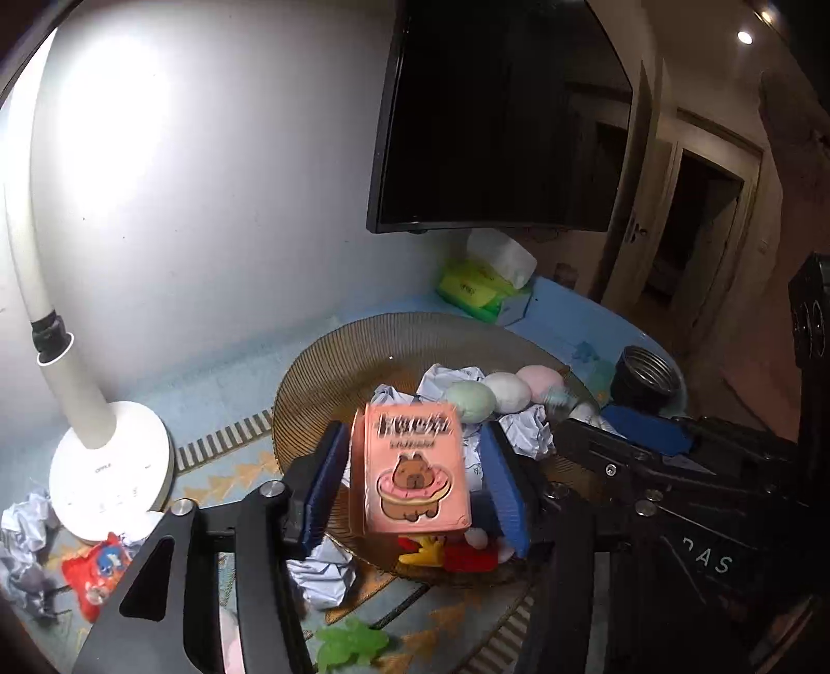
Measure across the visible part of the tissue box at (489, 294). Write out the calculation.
Actual size ≈ 15.2 cm
Edge pixels: (443, 274), (524, 310)
Size in pixels = √((524 − 443)² + (310 − 274)²) = 89 px
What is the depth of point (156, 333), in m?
0.252
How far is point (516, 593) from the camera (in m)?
0.171
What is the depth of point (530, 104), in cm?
30.9
